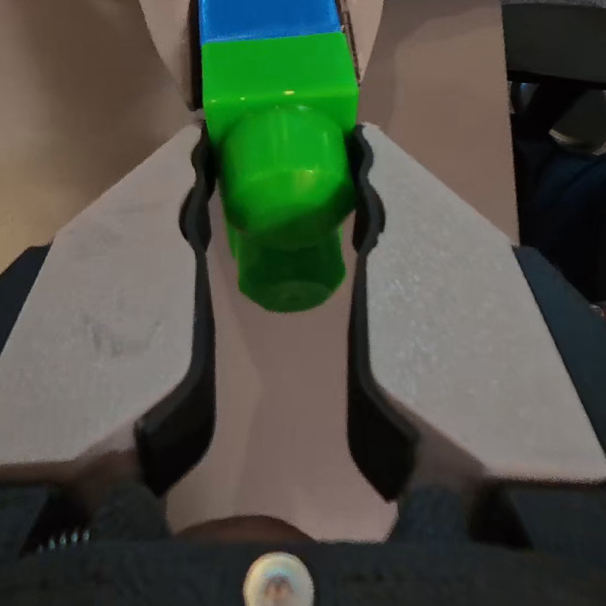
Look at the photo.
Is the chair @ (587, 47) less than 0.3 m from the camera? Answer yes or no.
no
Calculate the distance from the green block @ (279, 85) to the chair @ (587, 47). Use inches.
22.3 in
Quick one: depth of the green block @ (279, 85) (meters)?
0.112 m
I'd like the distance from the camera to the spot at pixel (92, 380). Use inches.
3.0 in
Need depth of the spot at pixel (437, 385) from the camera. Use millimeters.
76 mm
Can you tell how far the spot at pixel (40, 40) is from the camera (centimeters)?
26.3 cm
